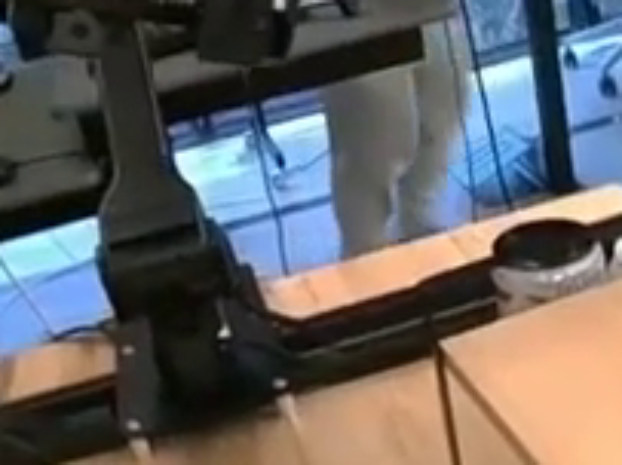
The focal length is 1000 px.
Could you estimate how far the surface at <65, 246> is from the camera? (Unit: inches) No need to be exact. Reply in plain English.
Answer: The surface at <65, 246> sits 127 inches from the camera.
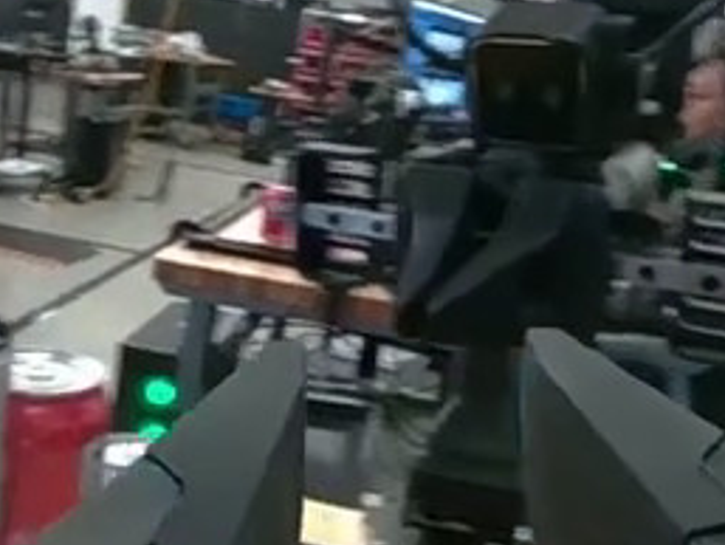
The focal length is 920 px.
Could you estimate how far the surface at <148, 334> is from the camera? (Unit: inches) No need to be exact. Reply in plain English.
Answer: The surface at <148, 334> sits 90 inches from the camera.
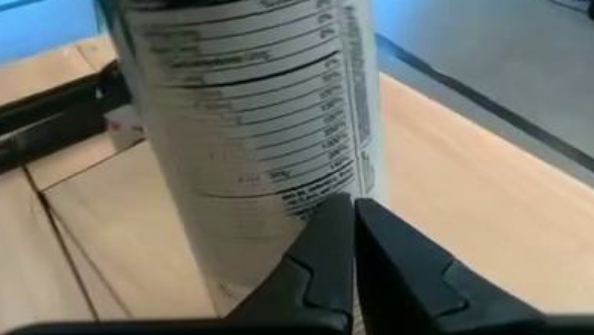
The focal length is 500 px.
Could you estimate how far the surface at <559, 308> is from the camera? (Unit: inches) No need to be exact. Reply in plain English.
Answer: The surface at <559, 308> sits 8 inches from the camera.
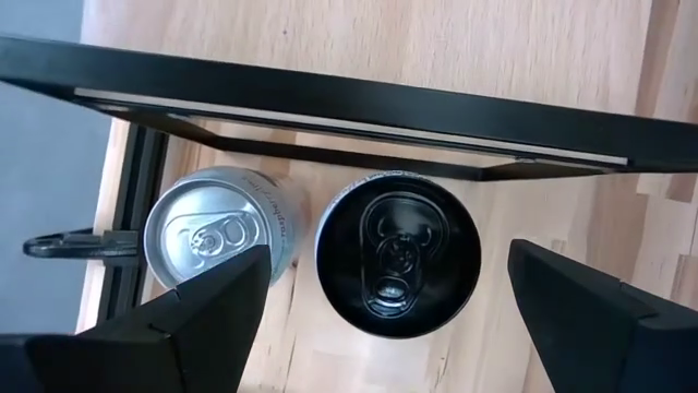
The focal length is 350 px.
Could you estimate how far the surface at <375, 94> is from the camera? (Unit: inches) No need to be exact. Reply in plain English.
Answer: The surface at <375, 94> sits 3 inches from the camera.
